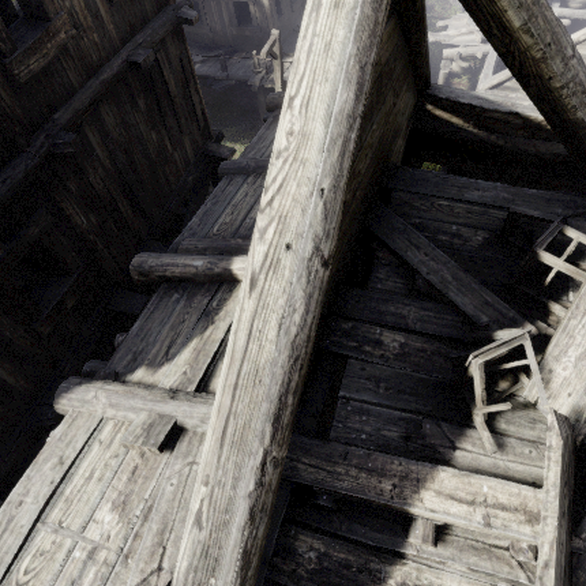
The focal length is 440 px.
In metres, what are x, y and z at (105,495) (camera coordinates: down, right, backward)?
(1.75, -1.59, -3.73)

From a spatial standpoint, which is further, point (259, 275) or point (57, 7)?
point (57, 7)

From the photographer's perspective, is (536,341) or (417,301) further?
(417,301)

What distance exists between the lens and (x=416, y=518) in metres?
3.03

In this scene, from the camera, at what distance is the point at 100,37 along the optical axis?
7.34 metres

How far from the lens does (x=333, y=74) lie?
2345 millimetres

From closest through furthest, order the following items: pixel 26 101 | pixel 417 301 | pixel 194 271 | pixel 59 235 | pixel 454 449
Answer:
pixel 454 449 → pixel 417 301 → pixel 194 271 → pixel 26 101 → pixel 59 235

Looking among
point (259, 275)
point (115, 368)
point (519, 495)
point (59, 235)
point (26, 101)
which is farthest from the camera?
point (59, 235)

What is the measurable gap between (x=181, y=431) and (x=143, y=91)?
681 centimetres

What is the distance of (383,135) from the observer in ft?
15.8

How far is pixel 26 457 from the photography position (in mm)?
7339

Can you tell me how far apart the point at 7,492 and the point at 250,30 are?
20223 mm

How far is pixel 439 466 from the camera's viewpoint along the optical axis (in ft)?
10.3

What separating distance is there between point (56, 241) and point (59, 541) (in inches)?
185

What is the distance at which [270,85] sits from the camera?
19.3 metres

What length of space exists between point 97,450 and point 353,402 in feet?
7.94

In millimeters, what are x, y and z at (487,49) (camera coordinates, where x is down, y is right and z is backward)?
(-11731, 9554, -21687)

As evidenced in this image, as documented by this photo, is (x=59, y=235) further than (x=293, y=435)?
Yes

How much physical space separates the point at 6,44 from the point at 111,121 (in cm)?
194

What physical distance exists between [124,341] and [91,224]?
3423 mm

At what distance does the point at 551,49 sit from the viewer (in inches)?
133

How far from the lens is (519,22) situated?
3.17 meters

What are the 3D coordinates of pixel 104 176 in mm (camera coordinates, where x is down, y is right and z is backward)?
(-1871, -3072, -7722)
